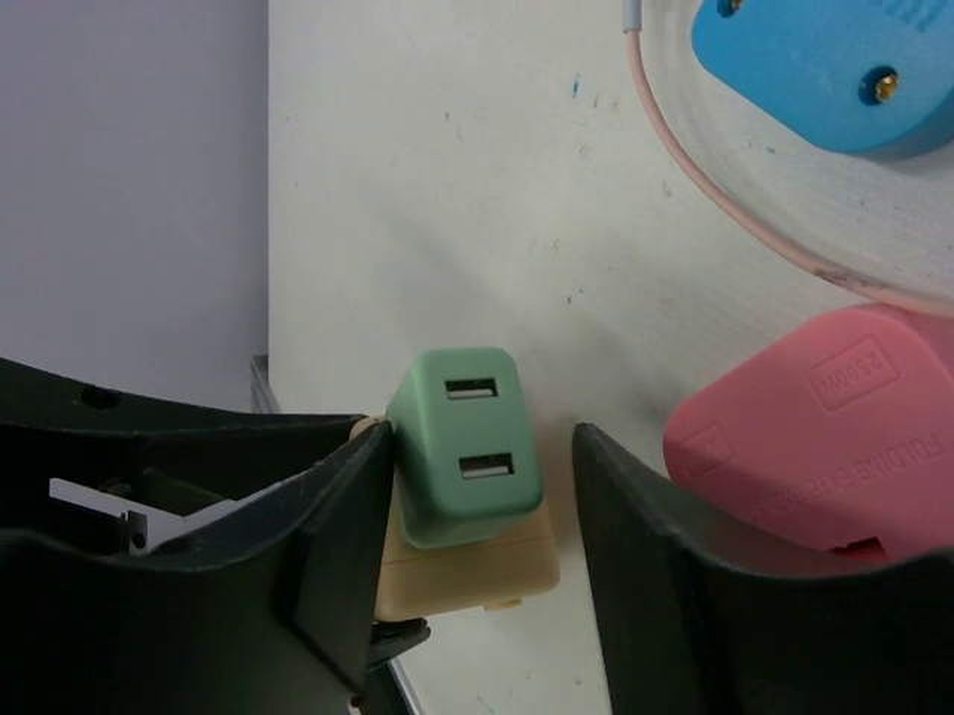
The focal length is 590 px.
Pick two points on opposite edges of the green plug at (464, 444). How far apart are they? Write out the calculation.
Real size ~ 3.3 cm
Opposite edges: (397, 454), (530, 436)
Size in the image = sqrt((530 - 397)**2 + (454 - 436)**2) = 134 px
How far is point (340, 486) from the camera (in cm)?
10.0
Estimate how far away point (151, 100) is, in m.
0.445
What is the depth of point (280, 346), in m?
0.529
